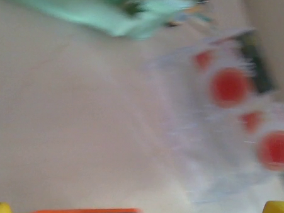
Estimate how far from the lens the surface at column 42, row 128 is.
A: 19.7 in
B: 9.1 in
B

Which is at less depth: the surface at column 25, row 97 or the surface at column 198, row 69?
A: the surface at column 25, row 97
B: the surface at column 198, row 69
A

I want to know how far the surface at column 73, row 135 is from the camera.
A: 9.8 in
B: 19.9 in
A

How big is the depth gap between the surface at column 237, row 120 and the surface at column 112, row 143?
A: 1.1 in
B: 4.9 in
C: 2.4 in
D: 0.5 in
C

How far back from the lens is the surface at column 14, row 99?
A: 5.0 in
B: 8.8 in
B

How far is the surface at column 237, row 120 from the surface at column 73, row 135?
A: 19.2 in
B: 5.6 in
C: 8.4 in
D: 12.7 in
C

